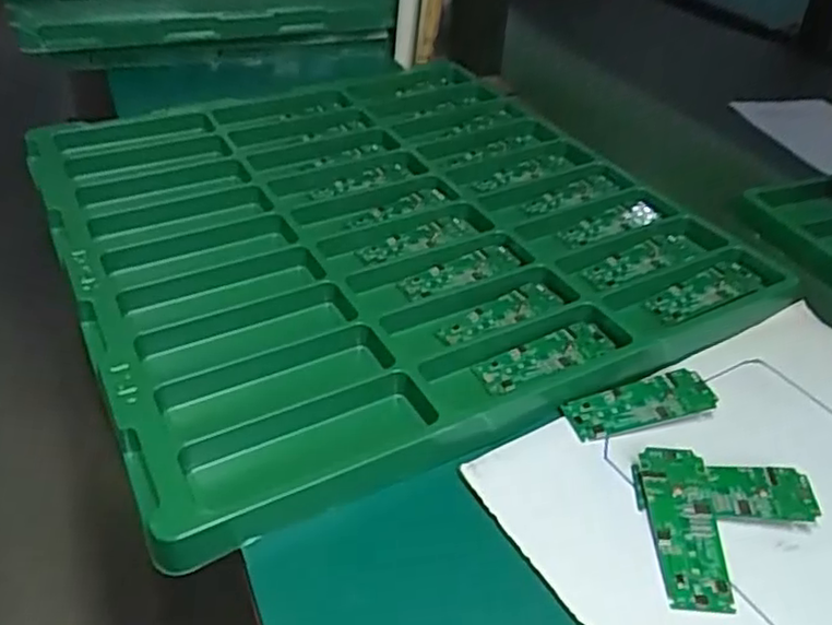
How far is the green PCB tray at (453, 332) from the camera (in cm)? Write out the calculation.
Edges: (131, 488), (795, 278)
Actual span ≈ 45.3 cm
Span in the image = √((795 - 131)² + (488 - 278)²) = 696 px
Focal length ≈ 720 px
Depth = focal length × actual span / span in the image = 720 × 45.3 / 696 = 46.9 cm
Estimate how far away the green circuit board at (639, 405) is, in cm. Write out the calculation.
Edges: (568, 422), (708, 386)
Actual span ≈ 7.1 cm
Span in the image = √((708 - 568)² + (422 - 386)²) = 145 px
Depth = focal length × actual span / span in the image = 720 × 7.1 / 145 = 35.3 cm
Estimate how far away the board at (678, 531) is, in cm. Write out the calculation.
Edges: (661, 448), (703, 611)
Actual span ≈ 7.0 cm
Span in the image = √((703 - 661)² + (611 - 448)²) = 168 px
Depth = focal length × actual span / span in the image = 720 × 7.0 / 168 = 30.0 cm
